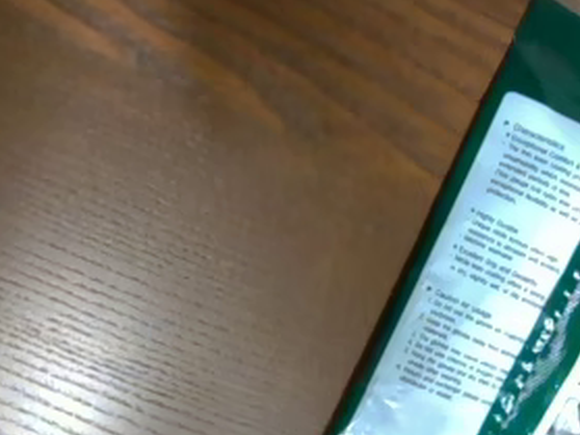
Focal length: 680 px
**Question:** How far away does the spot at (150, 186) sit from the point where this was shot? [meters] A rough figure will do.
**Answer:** 0.25 m

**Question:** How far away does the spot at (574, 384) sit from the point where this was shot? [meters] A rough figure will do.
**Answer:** 0.27 m

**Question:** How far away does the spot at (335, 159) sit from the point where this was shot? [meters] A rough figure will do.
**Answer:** 0.26 m

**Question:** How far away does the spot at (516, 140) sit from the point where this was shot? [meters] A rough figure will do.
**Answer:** 0.26 m

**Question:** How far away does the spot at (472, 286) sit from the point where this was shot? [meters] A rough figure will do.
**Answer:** 0.26 m

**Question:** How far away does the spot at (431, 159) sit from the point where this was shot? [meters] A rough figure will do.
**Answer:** 0.26 m

